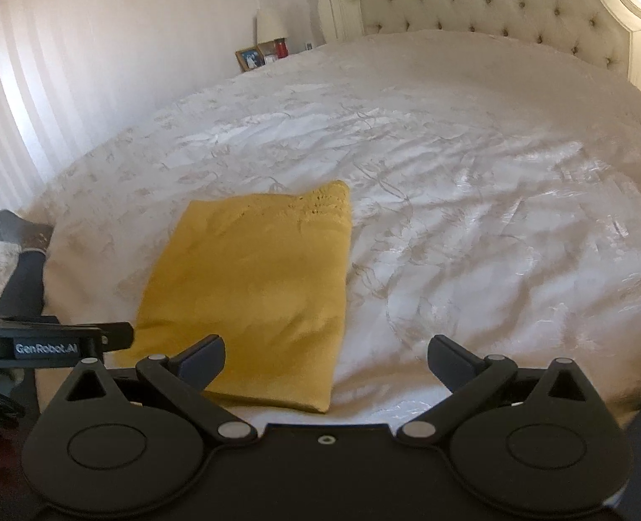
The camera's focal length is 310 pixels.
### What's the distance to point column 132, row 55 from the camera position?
Around 44.0 inches

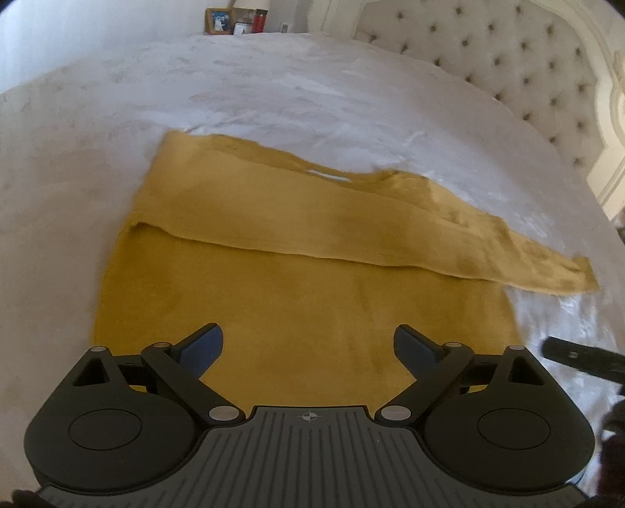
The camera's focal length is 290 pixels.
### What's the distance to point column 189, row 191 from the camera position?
Around 10.0 inches

